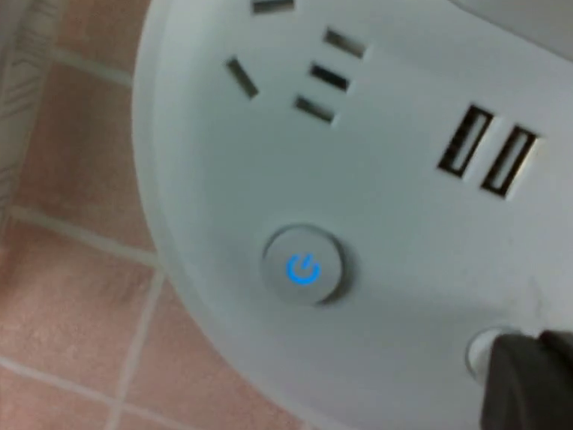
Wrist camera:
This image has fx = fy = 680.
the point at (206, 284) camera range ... 13.6 cm
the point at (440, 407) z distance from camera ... 13.7 cm
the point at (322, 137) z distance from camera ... 12.5 cm
